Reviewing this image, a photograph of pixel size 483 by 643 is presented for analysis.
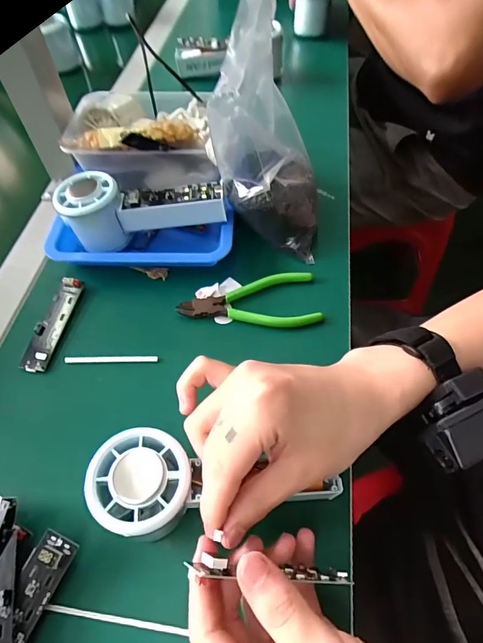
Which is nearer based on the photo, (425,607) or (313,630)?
(313,630)

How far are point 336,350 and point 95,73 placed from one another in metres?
0.756

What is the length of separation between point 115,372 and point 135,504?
0.132 meters

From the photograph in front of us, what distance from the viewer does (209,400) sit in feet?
0.795

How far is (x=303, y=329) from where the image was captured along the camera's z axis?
347 millimetres

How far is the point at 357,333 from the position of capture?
492 mm

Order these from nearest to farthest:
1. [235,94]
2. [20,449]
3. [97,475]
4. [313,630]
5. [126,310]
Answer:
[313,630] → [97,475] → [235,94] → [20,449] → [126,310]

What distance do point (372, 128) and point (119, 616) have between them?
77.8cm

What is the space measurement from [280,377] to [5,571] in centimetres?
19.8

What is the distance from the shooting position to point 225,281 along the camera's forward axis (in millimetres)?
375

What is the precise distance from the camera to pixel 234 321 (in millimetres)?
351

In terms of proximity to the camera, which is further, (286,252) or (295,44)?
(295,44)

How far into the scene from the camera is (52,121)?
0.394m

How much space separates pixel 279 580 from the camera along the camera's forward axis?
0.185m

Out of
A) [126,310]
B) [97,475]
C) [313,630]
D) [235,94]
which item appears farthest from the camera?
[126,310]

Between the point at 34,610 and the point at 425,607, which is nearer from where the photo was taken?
the point at 34,610

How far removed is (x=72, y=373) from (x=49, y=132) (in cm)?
25.5

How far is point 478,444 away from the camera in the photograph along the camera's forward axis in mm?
220

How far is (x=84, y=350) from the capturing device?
0.332m

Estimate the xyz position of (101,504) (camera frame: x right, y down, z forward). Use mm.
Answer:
(-77, 100, 216)

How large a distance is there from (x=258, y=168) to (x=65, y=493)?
27.7 centimetres

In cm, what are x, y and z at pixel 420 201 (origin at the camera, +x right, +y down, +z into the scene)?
(32.6, -21.9, 72.0)

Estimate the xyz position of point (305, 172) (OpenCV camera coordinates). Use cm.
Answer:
(6.4, -14.9, 39.4)
